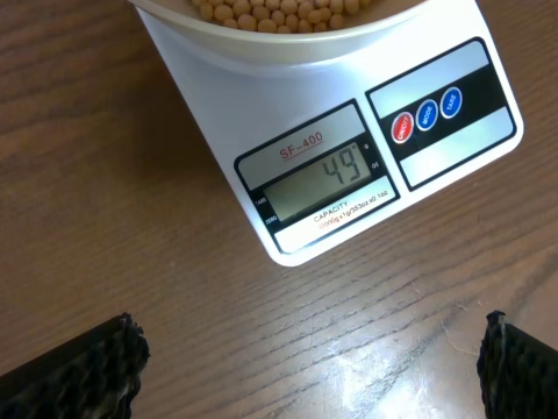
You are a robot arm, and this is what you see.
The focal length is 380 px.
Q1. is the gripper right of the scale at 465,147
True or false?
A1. false

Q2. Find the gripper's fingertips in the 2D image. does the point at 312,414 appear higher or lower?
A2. lower

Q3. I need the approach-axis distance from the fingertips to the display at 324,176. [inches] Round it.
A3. 4

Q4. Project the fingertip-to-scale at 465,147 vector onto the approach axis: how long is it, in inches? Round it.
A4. 5

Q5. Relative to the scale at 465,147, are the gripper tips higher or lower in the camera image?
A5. lower

